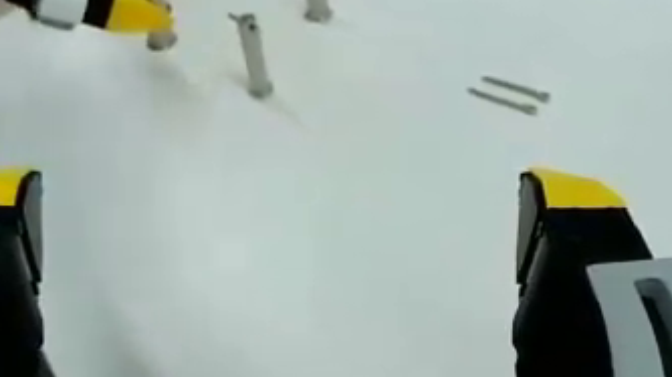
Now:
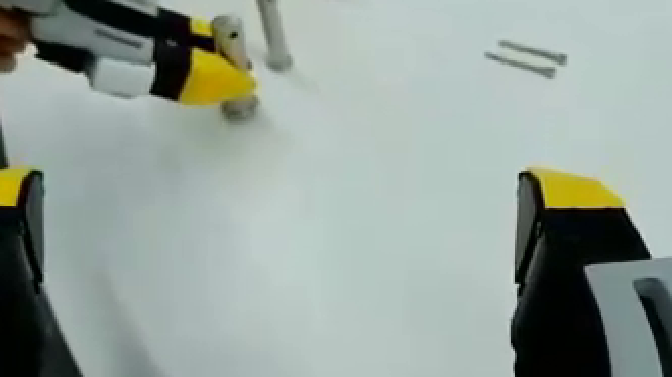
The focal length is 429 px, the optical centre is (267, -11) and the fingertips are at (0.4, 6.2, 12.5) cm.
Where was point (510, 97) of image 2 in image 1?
[492, 134]
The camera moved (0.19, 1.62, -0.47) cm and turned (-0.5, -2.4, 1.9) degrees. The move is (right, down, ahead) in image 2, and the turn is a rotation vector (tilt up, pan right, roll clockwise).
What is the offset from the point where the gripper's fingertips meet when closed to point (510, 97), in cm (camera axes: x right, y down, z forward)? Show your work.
In image 1: (492, 134)
Lens distortion: too large to triangulate
Depth: about 22.7 cm
Right of the camera: about 14.9 cm
Down from the camera: about 6.6 cm
From the fingertips = (right, down, depth) - fingertips = (14.9, 6.6, 22.7) - (0.4, 6.2, 12.5) = (14.5, 0.4, 10.2) cm
Between the fingers? no
